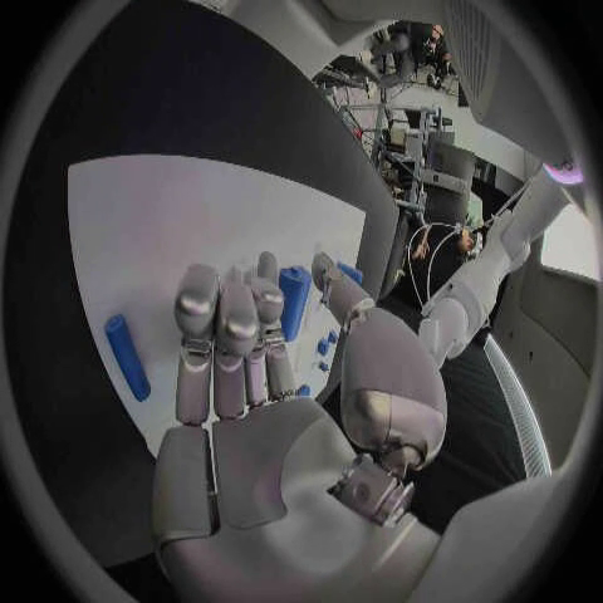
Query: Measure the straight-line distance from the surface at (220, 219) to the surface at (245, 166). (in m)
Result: 0.039m
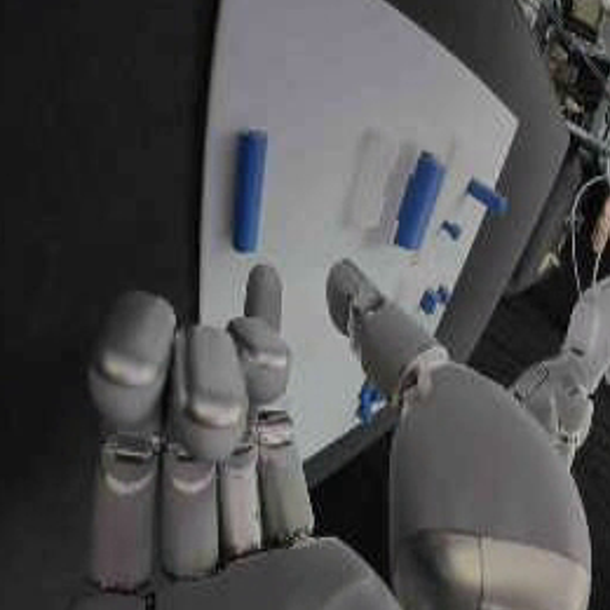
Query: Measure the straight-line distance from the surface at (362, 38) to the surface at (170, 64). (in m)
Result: 0.109m
